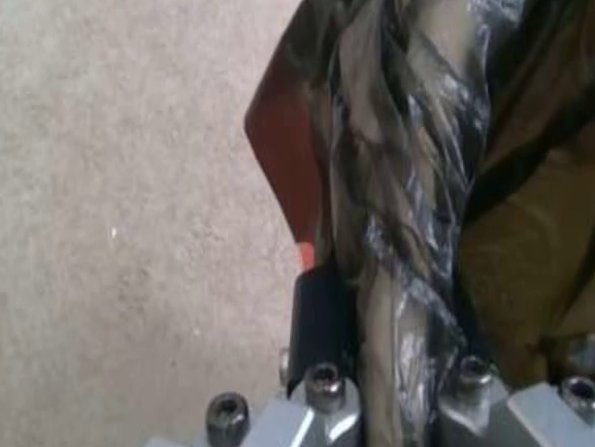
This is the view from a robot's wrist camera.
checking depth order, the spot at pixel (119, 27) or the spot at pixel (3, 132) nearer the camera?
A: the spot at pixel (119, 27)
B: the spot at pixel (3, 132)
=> B
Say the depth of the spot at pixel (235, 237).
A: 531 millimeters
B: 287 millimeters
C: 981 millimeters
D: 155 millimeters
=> A
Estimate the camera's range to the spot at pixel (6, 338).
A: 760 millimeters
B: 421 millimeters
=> B
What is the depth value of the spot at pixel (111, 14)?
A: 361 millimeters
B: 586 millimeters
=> B
